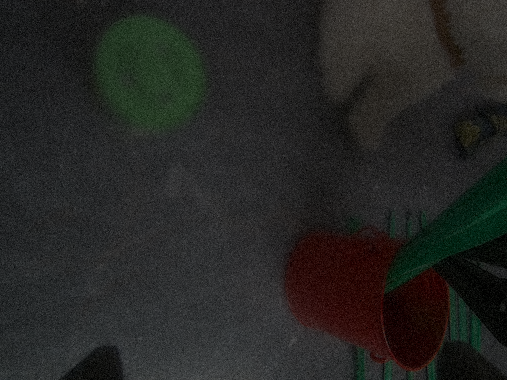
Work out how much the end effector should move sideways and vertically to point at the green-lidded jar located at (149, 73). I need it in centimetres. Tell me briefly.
Roughly 8.4cm to the left and 4.7cm up.
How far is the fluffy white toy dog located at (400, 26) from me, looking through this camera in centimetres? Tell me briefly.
About 30.9cm.
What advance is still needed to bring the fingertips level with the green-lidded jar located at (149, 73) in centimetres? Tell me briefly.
Estimated 15.5cm.
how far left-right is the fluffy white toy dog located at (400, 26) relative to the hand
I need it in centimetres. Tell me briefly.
About 11.0cm to the right, I think.
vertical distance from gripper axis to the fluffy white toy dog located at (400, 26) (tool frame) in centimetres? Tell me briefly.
6.5cm up.
